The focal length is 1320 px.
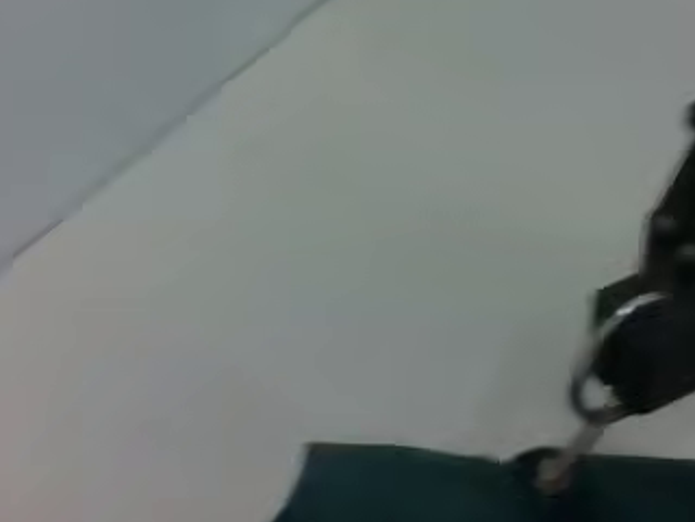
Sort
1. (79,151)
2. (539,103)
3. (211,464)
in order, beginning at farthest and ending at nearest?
(539,103), (79,151), (211,464)

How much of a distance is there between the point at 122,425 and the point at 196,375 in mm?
38

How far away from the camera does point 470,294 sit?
582mm

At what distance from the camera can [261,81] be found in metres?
0.692

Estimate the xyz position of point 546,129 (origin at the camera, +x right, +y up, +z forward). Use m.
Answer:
(0.101, 0.067, 0.671)

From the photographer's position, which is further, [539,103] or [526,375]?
[539,103]

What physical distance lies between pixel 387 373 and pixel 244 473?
0.250 ft

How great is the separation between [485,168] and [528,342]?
0.116 m

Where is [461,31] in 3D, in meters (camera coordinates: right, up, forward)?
(0.064, 0.128, 0.734)

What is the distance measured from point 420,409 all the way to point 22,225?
0.195m

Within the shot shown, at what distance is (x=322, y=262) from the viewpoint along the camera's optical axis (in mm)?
594

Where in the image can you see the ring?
[600, 370]

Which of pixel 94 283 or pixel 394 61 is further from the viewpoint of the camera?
pixel 394 61

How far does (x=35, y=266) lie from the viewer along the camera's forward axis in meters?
0.585

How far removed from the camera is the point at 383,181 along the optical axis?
636 millimetres

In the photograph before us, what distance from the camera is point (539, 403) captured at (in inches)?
21.15

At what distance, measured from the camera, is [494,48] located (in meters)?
0.722

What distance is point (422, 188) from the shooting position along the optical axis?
635 mm
